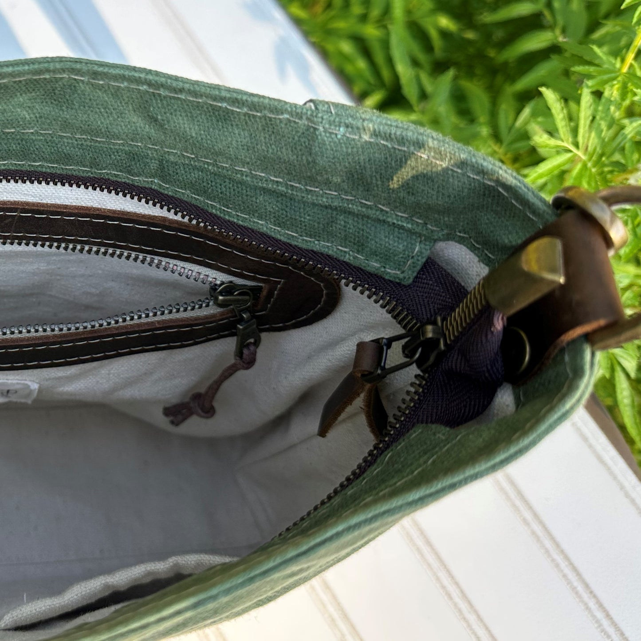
depth reading for the zipper pull at (241, 351) = 0.331 meters
